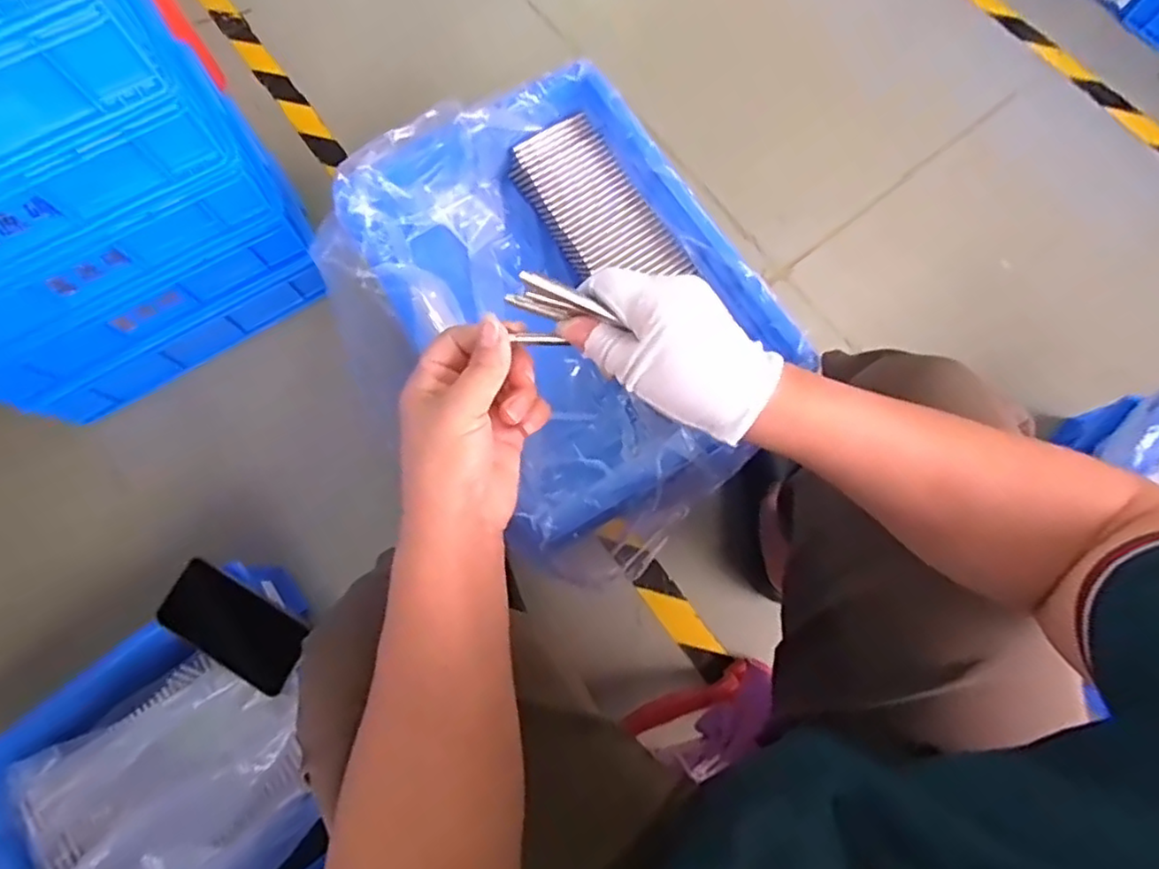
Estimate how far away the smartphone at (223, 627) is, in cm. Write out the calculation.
Edge pixels: (173, 584), (295, 665)
Real size across the line of sight ~ 15.6 cm
Size in pixels = sqrt((295 - 173)**2 + (665 - 584)**2) = 146 px
Focal length ~ 650 px
Depth = focal length * real size / size in pixels = 650 * 15.6 / 146 = 69.5 cm
